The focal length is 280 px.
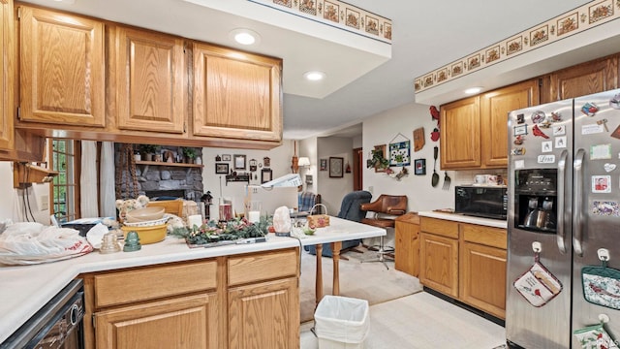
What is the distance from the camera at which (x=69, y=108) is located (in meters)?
1.48

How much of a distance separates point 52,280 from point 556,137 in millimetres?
2809

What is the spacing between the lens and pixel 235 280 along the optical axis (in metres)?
1.56

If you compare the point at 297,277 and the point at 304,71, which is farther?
the point at 304,71

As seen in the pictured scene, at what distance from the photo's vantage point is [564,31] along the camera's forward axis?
6.29 ft

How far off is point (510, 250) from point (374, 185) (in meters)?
3.08

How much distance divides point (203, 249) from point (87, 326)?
1.90ft

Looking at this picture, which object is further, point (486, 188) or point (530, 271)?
point (486, 188)

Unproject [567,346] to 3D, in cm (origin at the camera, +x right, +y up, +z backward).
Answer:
(162, -108, -174)

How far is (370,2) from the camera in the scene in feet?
5.79

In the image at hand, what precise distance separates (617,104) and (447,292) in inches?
79.0

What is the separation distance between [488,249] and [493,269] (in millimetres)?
160

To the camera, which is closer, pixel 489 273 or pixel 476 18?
pixel 476 18

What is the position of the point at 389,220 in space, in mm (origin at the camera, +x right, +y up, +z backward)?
(1264, -728, -4371)

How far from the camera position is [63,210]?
116 inches

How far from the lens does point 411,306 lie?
2.71 meters

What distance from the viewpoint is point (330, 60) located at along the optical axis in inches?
77.7

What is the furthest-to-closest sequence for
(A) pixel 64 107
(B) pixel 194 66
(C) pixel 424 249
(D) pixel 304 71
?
(C) pixel 424 249 → (D) pixel 304 71 → (B) pixel 194 66 → (A) pixel 64 107

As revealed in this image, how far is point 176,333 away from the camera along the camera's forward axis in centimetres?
143

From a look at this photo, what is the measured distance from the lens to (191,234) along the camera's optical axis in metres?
1.65

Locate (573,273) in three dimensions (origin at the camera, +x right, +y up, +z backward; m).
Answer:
(1.64, -0.62, -1.71)

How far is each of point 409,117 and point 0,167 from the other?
14.1ft

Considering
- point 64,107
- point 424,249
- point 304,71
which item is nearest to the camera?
point 64,107
